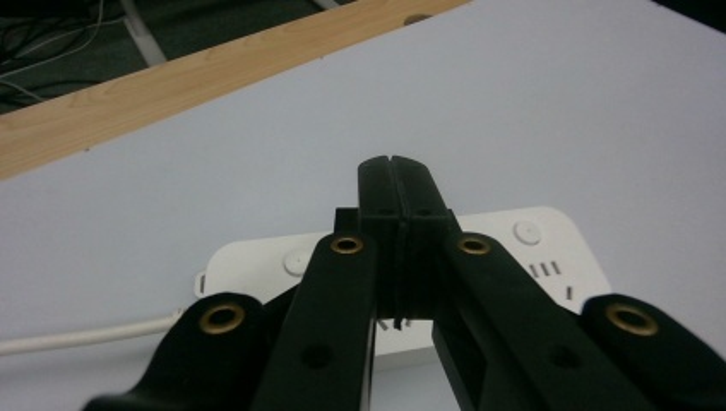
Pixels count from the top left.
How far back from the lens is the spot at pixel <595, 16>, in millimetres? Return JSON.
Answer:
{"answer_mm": 416}
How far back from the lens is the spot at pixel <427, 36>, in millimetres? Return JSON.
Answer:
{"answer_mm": 373}
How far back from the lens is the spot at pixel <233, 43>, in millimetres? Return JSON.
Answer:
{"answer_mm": 378}
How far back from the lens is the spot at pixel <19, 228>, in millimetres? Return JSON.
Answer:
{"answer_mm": 225}
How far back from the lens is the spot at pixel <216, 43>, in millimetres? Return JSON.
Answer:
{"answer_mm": 1468}
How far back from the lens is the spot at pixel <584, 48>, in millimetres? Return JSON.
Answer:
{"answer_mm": 377}
